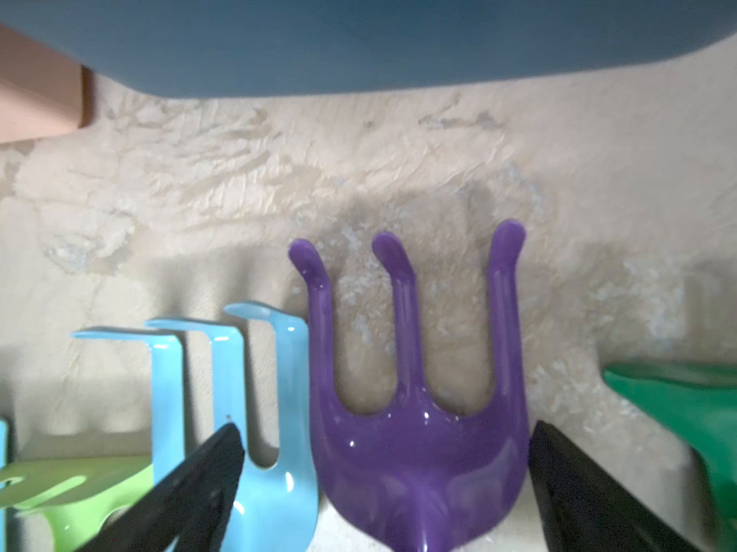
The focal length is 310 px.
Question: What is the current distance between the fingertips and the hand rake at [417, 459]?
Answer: 1.0 centimetres

